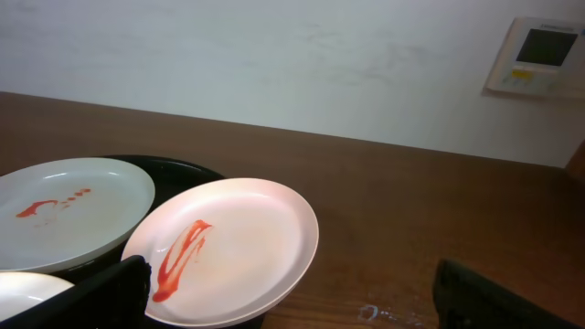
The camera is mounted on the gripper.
Q: Sideways, where's the black tray at (x=186, y=171) compared to the fingertips? Write "none" for anything that's not in the picture.
A: left by 14.4 centimetres
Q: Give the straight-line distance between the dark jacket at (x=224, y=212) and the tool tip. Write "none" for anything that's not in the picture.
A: none
Q: Tell me which way, left or right, the TCP should go for the white plate at (x=228, y=247). Write "none" for anything that's not in the picture.
A: left
Q: Locate a paler plate and estimate the distance from the camera (cm). Write "none" for anything that's not in the picture.
A: (x=74, y=206), 34.3 centimetres
